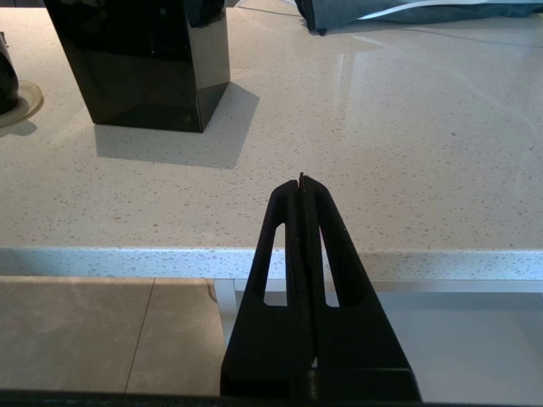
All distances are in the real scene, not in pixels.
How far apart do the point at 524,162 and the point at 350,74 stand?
0.699ft

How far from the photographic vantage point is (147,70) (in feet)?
1.096

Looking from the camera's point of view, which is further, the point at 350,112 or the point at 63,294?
the point at 63,294

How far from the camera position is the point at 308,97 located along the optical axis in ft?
1.358

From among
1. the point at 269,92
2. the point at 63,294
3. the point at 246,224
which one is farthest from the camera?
the point at 63,294

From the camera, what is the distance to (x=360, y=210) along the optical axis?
29.6cm

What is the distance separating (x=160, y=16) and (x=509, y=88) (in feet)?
1.312

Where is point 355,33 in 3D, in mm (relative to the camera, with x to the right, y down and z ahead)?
(124, -253, 543)

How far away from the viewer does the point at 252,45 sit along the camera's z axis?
0.515 metres

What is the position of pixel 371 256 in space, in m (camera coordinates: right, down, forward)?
(0.074, 0.039, 0.272)

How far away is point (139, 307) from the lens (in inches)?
46.11

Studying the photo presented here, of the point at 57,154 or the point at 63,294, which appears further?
the point at 63,294

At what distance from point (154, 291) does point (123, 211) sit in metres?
1.014

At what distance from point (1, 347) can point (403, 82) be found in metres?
1.308

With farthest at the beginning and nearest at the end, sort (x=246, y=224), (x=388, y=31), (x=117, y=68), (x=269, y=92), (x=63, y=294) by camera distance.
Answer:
(x=63, y=294), (x=388, y=31), (x=269, y=92), (x=117, y=68), (x=246, y=224)

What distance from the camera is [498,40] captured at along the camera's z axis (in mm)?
530

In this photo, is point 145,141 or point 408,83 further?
point 408,83

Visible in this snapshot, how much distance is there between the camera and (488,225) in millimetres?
288

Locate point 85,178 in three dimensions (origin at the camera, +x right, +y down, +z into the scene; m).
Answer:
(-0.167, -0.023, 0.327)

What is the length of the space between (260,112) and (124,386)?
0.966 m

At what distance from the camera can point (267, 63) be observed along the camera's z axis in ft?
1.565

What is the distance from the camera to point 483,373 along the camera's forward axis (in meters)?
1.042

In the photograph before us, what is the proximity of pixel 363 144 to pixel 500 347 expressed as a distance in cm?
106.5
